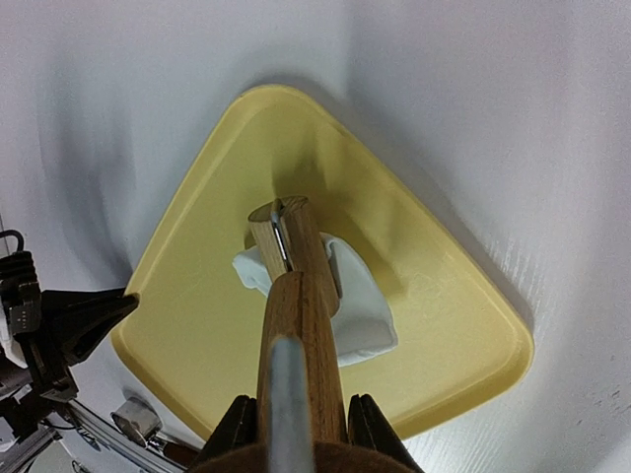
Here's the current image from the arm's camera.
A string stretched from the wooden roller near (296,325) to the dough near (363,310) would measure 62 millimeters.
The distance from the camera to the dough near (363,310) is 155 millimeters.
The direct distance between the point at (137,382) and the point at (234,92) works out to 330 millimeters.
From the viewpoint of this photo, the wooden roller near (296,325) is 101 millimeters away.
Out of the point at (234,92) and the point at (53,182), closest to the camera is the point at (234,92).
The depth of the point at (251,156) is 178 millimeters.
The photo places the point at (179,216) at a depth of 212 millimeters.
